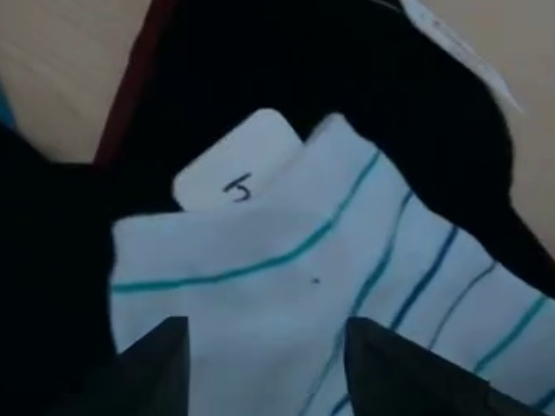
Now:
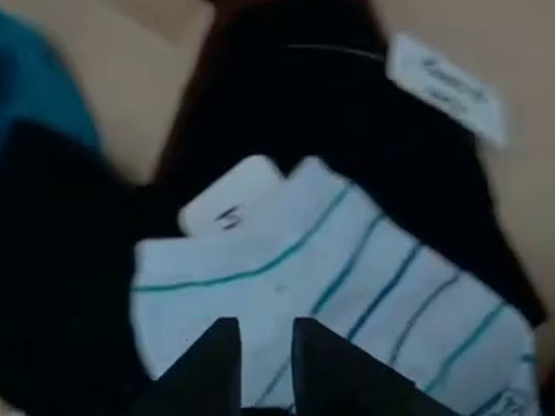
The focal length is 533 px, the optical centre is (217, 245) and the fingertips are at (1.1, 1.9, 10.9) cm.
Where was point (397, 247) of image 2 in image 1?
[434, 228]
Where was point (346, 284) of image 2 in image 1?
[386, 274]
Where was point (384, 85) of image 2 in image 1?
[410, 34]
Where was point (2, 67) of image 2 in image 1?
out of view
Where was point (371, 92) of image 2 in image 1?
[393, 42]
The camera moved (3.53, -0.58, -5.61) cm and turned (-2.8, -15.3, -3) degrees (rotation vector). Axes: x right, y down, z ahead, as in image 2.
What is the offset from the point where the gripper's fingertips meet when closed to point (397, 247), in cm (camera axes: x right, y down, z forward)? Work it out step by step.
In image 1: (434, 228)
Lens distortion: small
Without the rotation = (434, 228) rotated by (2.8, 15.3, 3) degrees = (628, 214)
Disparity in x = 628 − 397 = 231 px
Pixels from centre = 628 − 217 = 411 px
Depth = (focal length × move right − pixels from centre × move ahead) ÷ disparity = (533 × 3.53 − 411 × (-5.61)) ÷ 231 = (1881.49 − (-2305.71)) ÷ 231 = 4187.2 ÷ 231 = 18.1 cm
Right of the camera = (x − centre x) × depth ÷ focal length = (397 − 217) × 18.1 ÷ 533 = 6.1 cm
Down from the camera = (y − centre y) × depth ÷ focal length = (247 − 245) × 18.1 ÷ 533 = 0.1 cm
Offset = (right, down, depth) − fingertips = (6.1, 0.1, 18.1) − (1.1, 1.9, 10.9) = (5.0, -1.8, 7.2) cm
If I closed now, would that point be between the fingertips? no
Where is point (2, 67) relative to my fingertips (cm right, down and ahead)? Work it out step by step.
In image 1: out of view, so can't triangulate
Estimated depth ≈ 22.6 cm
Right of the camera = (x − centre x) × depth ÷ focal length = (2 − 217) × 22.6 ÷ 533 = -9.1 cm
Down from the camera = (y − centre y) × depth ÷ focal length = (67 − 245) × 22.6 ÷ 533 = -7.5 cm
Offset = (right, down, depth) − fingertips = (-9.1, -7.5, 22.6) − (1.1, 1.9, 10.9) = (-10.2, -9.4, 11.7) cm
If I closed now, would that point be between the fingertips? no
